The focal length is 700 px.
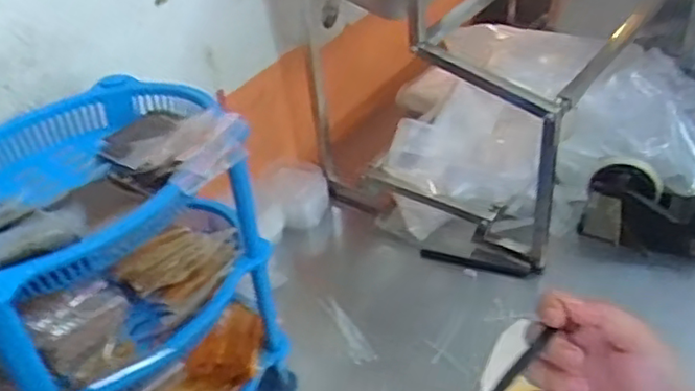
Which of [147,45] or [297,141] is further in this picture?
[297,141]

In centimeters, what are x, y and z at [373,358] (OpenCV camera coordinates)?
(2.9, 18.3, 79.1)

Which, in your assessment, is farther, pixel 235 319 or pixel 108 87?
pixel 235 319

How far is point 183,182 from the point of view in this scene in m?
0.534

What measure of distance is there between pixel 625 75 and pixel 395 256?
444 mm

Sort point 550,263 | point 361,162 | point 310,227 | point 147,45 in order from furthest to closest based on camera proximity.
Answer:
point 361,162 > point 310,227 > point 550,263 > point 147,45

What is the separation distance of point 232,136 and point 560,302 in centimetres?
30.2

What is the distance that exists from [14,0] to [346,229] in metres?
0.534

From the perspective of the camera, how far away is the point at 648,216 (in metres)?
0.869

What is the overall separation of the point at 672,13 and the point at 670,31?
0.121 ft

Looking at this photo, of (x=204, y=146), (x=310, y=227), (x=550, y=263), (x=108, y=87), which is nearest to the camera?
(x=204, y=146)

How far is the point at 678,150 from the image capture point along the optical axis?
0.975 meters

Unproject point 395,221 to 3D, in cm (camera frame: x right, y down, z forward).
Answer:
(7.1, 3.8, 103.4)

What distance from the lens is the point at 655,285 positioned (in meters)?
0.869

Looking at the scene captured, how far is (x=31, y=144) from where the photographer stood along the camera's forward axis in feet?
2.110

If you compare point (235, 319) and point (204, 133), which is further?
point (235, 319)

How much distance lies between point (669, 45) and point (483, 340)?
75.2 cm

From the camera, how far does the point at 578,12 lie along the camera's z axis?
994 mm

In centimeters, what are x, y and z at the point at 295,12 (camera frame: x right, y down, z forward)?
(-7.0, -24.5, 94.5)

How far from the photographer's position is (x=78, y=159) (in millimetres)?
653

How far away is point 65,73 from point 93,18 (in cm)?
6.2

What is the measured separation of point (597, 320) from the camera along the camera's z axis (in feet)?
1.309

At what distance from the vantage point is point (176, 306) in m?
0.643
